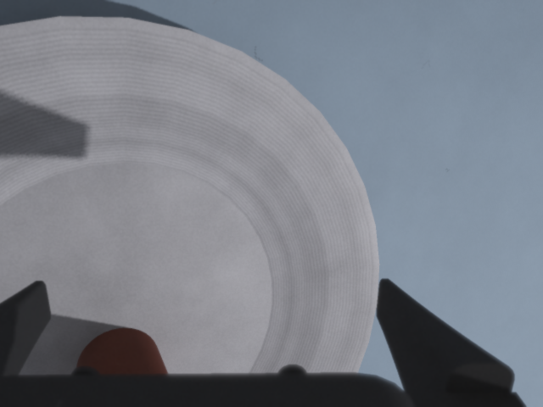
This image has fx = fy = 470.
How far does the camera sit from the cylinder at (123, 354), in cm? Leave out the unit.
17.2
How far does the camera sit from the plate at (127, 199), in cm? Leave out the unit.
17.8
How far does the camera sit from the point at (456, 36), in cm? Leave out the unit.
23.1
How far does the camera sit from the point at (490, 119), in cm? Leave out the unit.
25.4
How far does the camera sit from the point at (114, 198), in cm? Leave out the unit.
17.6
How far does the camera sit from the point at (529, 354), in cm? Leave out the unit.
32.5
